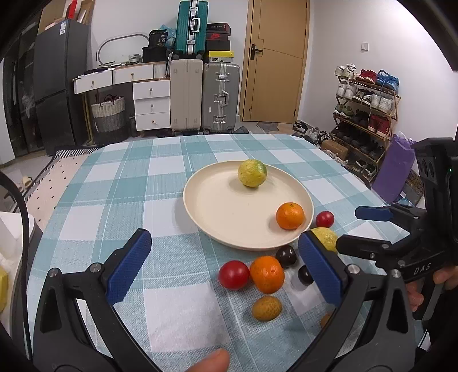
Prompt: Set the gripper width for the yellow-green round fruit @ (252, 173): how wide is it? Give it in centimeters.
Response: 4.9 cm.

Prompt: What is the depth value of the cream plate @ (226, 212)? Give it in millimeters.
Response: 255 mm.

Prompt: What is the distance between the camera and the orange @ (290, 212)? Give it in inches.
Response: 8.6 in.

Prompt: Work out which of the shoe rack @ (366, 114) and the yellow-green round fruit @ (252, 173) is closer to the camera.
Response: The yellow-green round fruit.

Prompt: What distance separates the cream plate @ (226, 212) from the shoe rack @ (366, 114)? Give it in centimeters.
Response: 174.5 cm.

